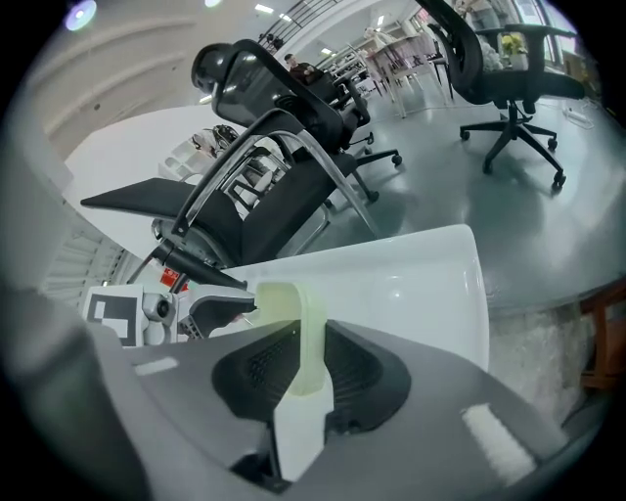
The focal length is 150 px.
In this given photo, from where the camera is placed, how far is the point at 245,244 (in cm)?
47.3

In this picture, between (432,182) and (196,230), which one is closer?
(196,230)

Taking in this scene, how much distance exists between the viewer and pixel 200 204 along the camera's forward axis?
0.828 ft

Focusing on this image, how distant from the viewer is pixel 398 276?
0.353 feet

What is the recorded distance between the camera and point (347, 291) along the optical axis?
5.23 inches

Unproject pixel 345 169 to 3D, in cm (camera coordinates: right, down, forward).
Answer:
(8.3, -21.1, 36.7)

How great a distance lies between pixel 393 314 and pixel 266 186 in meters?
1.224

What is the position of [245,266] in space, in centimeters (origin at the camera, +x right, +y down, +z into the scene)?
(-15.1, 4.1, 29.8)

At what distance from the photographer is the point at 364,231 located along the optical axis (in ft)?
2.508

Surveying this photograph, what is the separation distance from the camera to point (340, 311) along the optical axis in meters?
0.129

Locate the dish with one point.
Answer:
(311,338)

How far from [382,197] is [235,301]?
86.6 cm

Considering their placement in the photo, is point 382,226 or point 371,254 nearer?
point 371,254

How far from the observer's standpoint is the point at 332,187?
0.380 metres

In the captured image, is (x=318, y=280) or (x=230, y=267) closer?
(x=318, y=280)

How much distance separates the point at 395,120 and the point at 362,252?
1.879 meters

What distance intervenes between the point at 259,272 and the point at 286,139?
0.717 m

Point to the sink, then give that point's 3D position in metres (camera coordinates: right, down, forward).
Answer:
(422, 275), at (0.081, 0.021, 0.096)

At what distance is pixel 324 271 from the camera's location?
0.520 feet
